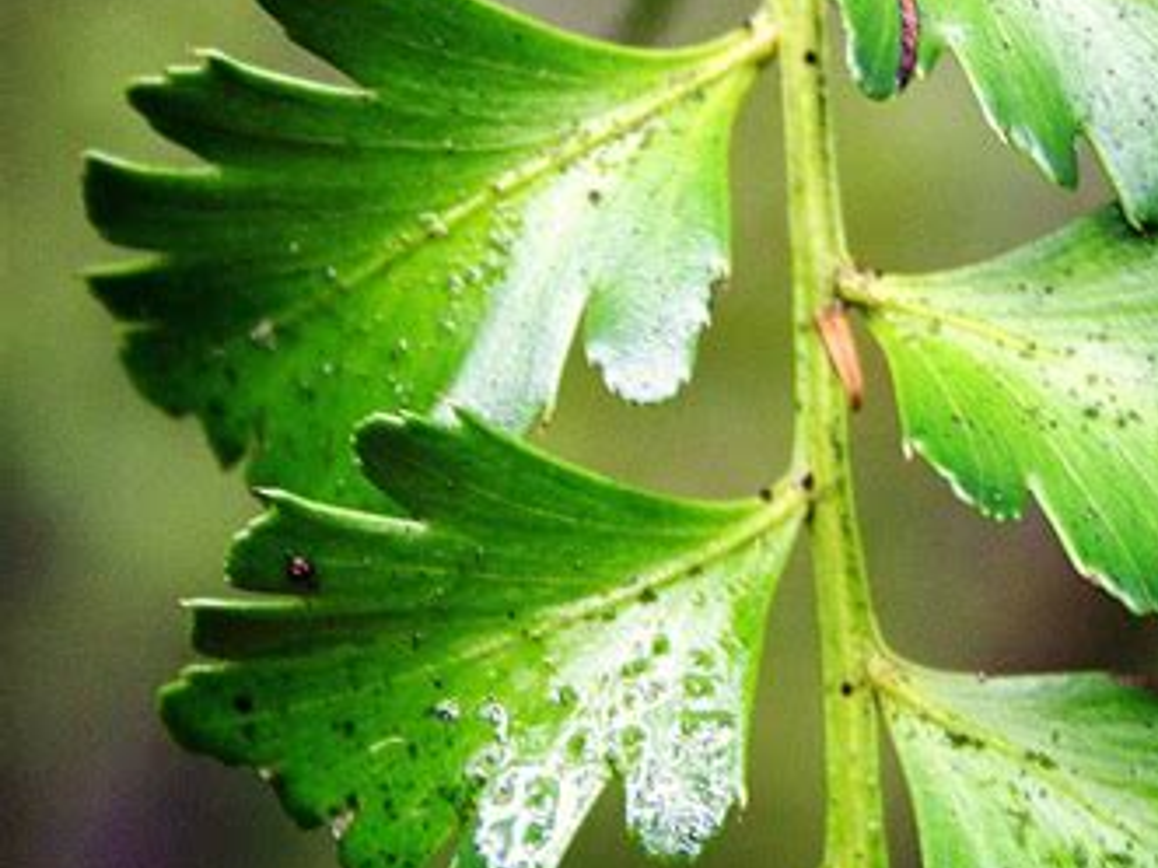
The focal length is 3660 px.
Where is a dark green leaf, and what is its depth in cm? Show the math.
Location: (418, 222)
Opposite edges: (96, 285), (725, 152)
Size in the image = √((725 − 96)² + (285 − 152)²) = 643 px
Actual size ≈ 2.9 cm
Distance = focal length × actual size ÷ size in the image = 3660 × 2.9 ÷ 643 = 16.5 cm
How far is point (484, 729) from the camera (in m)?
0.158
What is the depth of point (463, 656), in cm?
15.9
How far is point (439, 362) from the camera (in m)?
0.165
